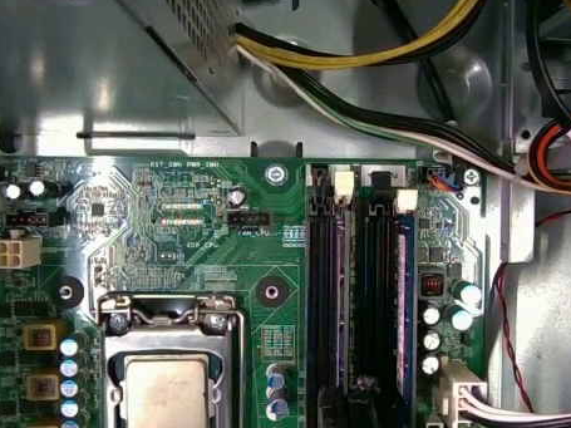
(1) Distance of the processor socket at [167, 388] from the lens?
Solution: 18.2cm
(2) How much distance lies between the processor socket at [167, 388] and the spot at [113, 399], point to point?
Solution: 2.0cm
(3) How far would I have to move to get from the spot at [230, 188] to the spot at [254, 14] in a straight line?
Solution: 6.9cm
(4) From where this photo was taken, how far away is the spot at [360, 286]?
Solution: 17.5cm
